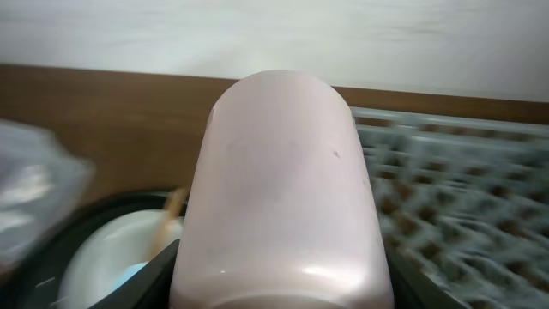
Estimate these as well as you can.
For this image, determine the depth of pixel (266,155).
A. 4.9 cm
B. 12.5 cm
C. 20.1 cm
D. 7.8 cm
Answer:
D
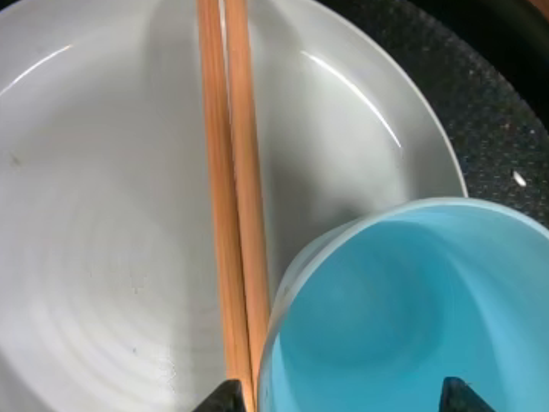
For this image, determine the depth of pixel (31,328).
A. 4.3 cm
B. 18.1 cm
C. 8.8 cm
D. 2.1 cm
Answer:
B
